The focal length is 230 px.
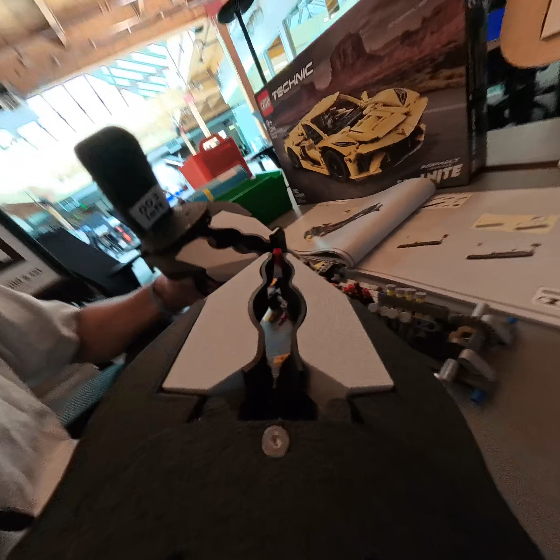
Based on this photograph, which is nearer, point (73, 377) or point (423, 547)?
point (423, 547)

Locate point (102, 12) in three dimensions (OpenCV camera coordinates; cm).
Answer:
(-264.0, -397.0, 348.9)

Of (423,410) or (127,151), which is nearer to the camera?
(423,410)

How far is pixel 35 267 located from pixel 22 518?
58.2 cm

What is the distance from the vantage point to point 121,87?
4.614 meters

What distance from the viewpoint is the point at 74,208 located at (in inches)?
187.53

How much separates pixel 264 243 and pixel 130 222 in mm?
135

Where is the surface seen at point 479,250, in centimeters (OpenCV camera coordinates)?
(20.0, -3.0, 23.5)

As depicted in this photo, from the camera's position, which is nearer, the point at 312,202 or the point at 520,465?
the point at 520,465

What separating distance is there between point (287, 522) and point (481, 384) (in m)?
0.166

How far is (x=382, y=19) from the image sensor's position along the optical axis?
296mm

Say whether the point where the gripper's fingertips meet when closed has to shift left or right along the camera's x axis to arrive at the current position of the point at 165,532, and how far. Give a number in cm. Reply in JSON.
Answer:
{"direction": "left", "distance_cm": 1.8}

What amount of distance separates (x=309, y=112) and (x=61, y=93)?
6.233 metres

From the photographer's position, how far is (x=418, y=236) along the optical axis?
29.4 centimetres

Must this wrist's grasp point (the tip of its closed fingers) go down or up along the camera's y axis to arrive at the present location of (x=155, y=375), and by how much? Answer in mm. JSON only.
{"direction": "down", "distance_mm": 42}

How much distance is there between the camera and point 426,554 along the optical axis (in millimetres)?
37

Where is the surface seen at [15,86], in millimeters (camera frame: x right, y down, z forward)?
(-3885, -2839, 3452)

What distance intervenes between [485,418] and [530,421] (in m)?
0.019

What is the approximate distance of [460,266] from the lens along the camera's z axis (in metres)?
0.231

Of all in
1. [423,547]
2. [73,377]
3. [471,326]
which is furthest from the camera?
[73,377]

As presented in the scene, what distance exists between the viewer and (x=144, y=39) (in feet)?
12.752

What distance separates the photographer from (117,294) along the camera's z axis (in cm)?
125.2

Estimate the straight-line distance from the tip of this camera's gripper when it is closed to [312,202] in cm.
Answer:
48.0

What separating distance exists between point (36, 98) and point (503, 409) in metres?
6.333

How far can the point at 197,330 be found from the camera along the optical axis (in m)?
0.082

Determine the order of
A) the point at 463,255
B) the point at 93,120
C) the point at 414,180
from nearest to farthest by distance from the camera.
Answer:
the point at 463,255
the point at 414,180
the point at 93,120

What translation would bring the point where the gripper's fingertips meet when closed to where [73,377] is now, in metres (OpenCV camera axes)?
(-0.403, 0.206, 0.307)
